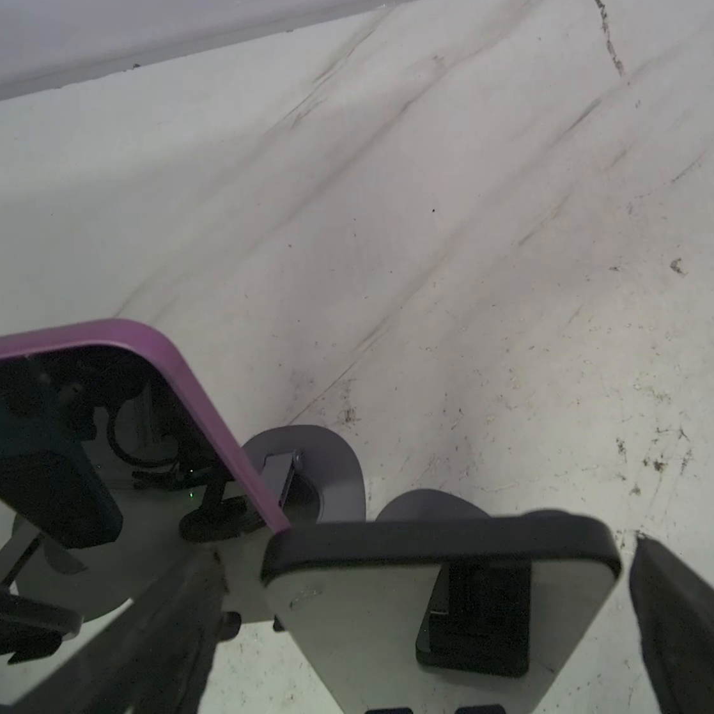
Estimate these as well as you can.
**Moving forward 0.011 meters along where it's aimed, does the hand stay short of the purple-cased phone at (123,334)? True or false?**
True.

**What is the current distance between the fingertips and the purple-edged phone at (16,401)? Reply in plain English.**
The Euclidean distance from the gripper fingertips to the purple-edged phone at (16,401) is 0.100 meters.

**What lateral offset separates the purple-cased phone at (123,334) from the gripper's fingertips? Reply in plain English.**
The horizontal offset in the image from the tool tip to the purple-cased phone at (123,334) is 0.064 meters left.

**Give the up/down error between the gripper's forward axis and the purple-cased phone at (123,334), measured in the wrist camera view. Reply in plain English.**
In tool coordinates, the vertical delta from the gripper's pointing axis to the purple-cased phone at (123,334) is 0.041 meters up.

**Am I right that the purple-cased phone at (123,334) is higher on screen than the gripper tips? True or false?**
True.

